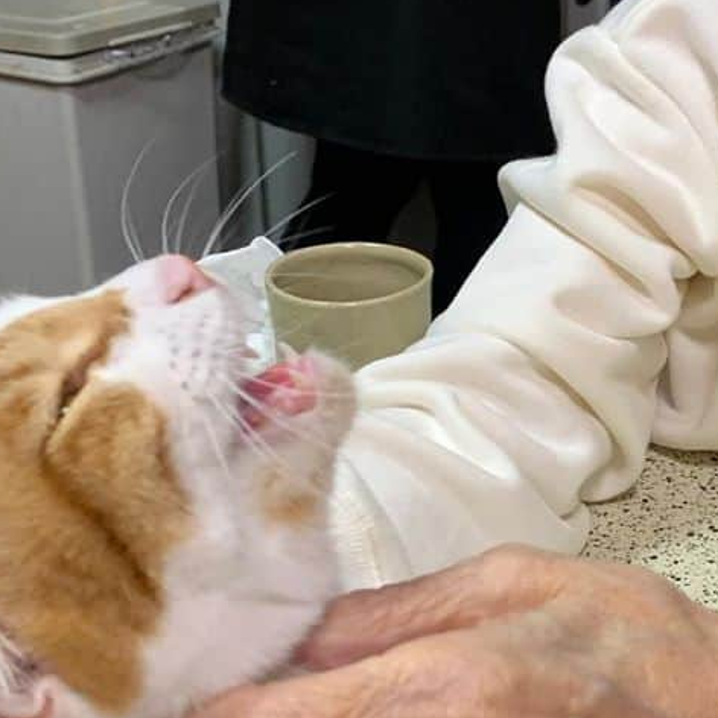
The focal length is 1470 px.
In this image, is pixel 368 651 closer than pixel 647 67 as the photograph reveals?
Yes

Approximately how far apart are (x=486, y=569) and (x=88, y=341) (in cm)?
23

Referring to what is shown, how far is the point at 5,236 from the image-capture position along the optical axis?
267 centimetres

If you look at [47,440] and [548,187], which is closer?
[47,440]

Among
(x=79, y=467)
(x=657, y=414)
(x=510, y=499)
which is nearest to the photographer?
(x=79, y=467)

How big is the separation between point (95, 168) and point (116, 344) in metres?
1.86

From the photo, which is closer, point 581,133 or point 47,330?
point 47,330

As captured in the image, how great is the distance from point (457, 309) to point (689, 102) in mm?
227

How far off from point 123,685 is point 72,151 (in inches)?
76.9

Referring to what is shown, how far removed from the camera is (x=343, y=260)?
1.09 meters

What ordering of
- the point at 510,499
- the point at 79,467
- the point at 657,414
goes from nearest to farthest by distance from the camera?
the point at 79,467, the point at 510,499, the point at 657,414

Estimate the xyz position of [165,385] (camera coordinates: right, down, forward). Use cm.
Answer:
(-9, 1, 71)

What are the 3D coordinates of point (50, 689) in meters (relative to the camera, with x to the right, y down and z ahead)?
(-0.13, 0.14, 0.64)

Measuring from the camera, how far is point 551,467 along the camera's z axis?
3.12 feet

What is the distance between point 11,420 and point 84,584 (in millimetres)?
97

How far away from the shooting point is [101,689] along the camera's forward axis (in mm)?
651

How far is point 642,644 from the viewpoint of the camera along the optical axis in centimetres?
63

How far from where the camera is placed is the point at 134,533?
674 mm

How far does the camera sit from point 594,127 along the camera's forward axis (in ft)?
3.43

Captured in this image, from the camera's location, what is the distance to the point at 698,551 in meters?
0.93

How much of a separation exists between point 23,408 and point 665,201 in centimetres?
50

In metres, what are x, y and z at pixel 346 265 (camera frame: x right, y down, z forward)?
(-0.01, -0.07, 1.10)

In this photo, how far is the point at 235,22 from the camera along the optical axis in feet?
7.86
